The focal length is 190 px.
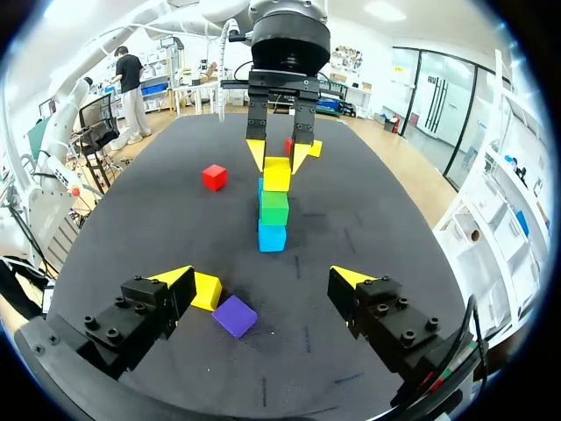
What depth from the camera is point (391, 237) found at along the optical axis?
25.0 centimetres

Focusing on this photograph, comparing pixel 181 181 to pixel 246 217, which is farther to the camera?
pixel 181 181

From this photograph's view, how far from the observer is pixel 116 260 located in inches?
7.39

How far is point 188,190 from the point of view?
0.30m

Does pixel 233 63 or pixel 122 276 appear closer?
pixel 122 276

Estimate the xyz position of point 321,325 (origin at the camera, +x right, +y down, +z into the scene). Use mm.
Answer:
(55, 127, 159)

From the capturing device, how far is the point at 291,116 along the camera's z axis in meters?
0.66

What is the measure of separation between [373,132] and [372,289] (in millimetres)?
3871

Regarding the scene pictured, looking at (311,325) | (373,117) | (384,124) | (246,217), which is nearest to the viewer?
(311,325)

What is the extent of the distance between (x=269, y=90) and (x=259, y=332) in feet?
0.83

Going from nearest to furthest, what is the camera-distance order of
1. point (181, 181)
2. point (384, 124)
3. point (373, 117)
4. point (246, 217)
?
point (246, 217)
point (181, 181)
point (384, 124)
point (373, 117)

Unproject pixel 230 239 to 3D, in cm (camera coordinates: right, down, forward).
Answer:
(-5.0, 4.5, 23.8)

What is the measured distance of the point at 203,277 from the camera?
0.16 meters

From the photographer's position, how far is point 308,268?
0.21m

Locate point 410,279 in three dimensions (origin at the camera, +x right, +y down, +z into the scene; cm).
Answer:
(20.2, 10.7, 19.2)

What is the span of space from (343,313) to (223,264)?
0.16 m

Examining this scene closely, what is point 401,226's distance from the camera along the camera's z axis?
0.876ft

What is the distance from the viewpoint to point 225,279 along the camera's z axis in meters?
0.20

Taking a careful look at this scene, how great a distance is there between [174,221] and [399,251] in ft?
1.14

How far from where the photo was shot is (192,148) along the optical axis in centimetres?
42.4

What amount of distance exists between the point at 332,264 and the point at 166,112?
4.43 meters

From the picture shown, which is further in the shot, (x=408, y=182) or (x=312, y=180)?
(x=408, y=182)

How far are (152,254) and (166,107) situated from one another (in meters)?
4.51
